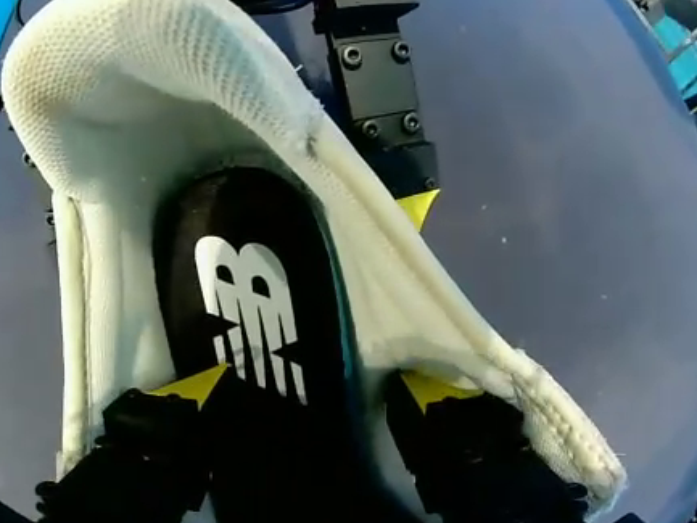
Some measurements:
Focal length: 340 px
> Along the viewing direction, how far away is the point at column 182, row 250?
From the lens, the point at column 182, row 250 is about 9.4 cm away.
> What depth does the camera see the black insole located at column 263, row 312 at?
In this image, the depth of the black insole located at column 263, row 312 is roughly 9.8 cm.
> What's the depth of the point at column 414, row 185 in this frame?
From the viewpoint of this photo, the point at column 414, row 185 is 8.7 cm away.
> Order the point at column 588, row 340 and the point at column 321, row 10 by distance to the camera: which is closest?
Of the point at column 588, row 340 and the point at column 321, row 10, the shallower in depth is the point at column 321, row 10.
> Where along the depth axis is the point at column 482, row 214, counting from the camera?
Relative to the camera, the point at column 482, row 214 sits at a depth of 15.1 cm.
